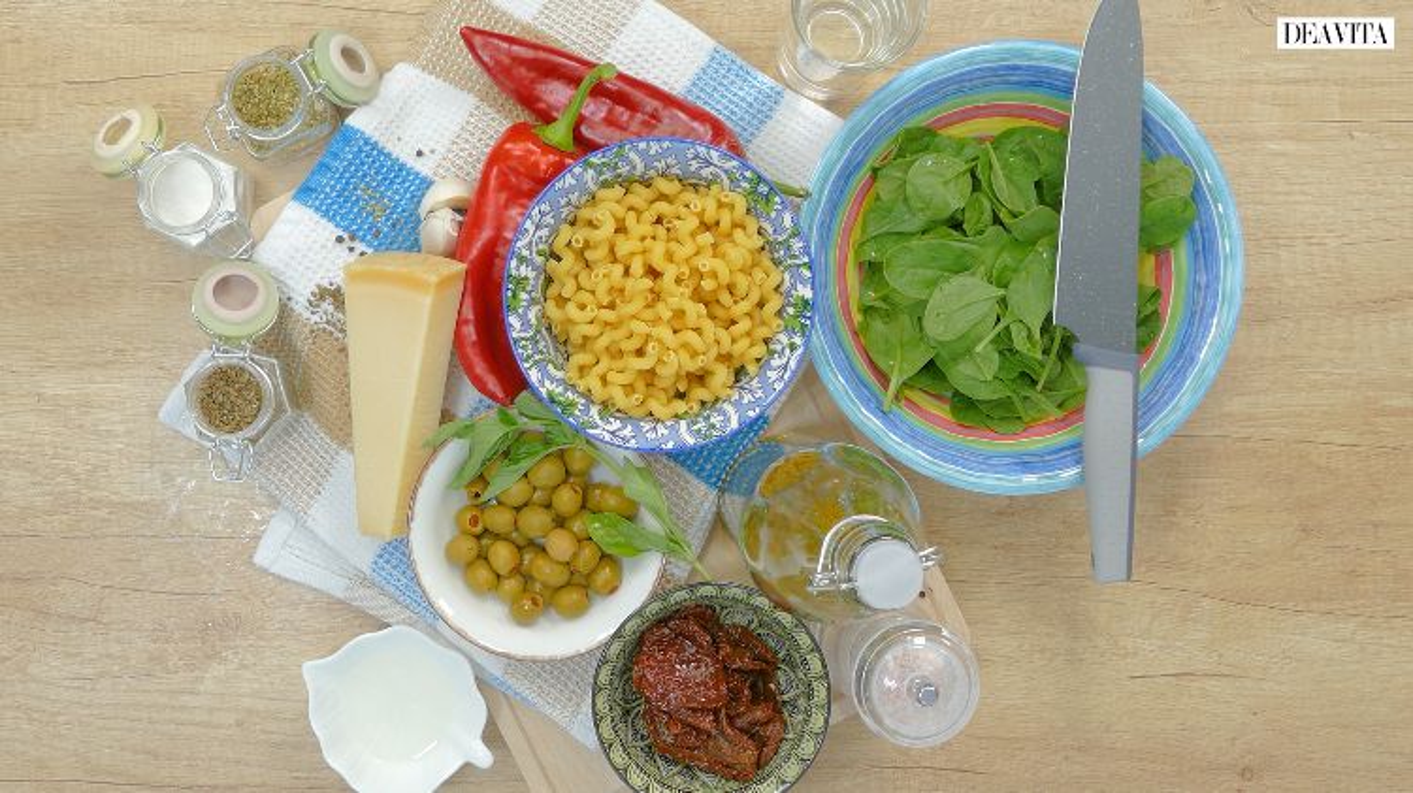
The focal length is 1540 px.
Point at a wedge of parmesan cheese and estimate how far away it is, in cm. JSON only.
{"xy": [396, 373], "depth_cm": 85.6}
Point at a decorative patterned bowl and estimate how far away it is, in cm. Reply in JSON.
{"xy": [988, 113], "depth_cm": 86.0}
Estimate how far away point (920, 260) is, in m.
0.820
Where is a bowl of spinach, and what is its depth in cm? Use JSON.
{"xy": [991, 268], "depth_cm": 82.2}
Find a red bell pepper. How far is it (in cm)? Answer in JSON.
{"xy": [496, 234], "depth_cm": 88.1}
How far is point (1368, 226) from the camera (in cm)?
92.3
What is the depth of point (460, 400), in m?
0.901
